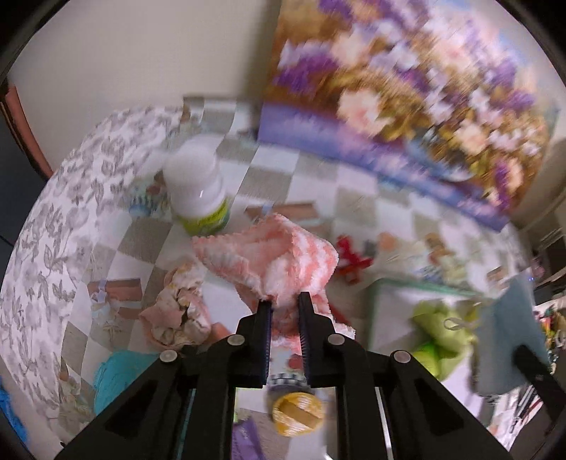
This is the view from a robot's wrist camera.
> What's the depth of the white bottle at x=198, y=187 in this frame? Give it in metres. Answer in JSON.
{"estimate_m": 0.168}
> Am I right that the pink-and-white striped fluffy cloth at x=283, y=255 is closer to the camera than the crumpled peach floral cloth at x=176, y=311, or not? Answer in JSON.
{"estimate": true}
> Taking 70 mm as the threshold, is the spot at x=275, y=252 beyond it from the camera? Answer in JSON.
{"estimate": true}
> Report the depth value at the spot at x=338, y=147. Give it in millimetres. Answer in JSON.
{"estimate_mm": 313}
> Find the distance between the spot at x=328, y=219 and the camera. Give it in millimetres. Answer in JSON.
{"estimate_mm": 281}
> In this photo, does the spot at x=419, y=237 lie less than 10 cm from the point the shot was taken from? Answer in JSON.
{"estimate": false}
